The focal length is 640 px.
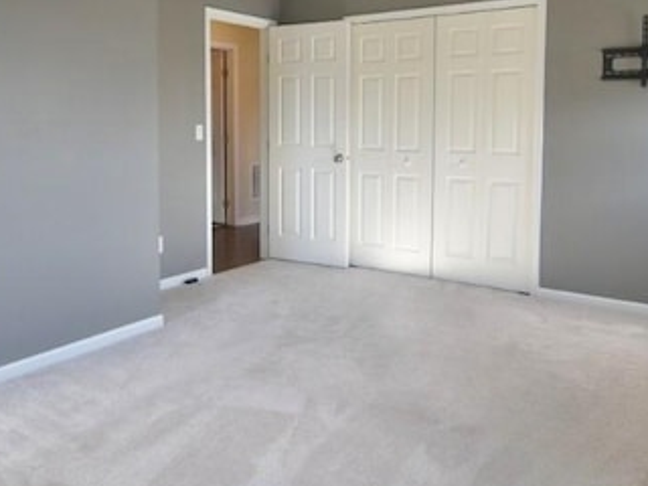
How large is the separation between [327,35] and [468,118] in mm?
1448

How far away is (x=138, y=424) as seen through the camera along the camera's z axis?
2793mm

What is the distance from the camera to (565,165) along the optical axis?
469 centimetres

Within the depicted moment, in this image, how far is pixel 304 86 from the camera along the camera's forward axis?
562 cm

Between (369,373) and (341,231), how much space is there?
2360 millimetres

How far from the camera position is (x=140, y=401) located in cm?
300

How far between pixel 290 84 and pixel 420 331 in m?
2.68

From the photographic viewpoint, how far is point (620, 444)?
2.83 metres

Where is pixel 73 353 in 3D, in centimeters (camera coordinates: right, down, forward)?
(-140, 60, 353)

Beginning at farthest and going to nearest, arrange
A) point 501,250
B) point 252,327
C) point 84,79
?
point 501,250
point 252,327
point 84,79

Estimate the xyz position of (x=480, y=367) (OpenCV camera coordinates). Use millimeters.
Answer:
(809, 633, 3562)

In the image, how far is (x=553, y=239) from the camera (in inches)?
190

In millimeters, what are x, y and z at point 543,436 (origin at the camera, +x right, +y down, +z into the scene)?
(892, 778, 2859)

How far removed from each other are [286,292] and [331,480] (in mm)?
2497

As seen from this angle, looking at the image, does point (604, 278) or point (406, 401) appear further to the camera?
point (604, 278)

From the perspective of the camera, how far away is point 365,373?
11.3ft

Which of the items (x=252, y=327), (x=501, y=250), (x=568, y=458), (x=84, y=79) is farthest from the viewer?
(x=501, y=250)

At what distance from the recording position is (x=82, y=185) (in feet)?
11.3

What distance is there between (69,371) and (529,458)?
2.22m

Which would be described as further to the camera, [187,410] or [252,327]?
[252,327]

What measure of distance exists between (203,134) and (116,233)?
1.65 m

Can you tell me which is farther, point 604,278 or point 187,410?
point 604,278

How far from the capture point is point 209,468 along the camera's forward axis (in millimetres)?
2492
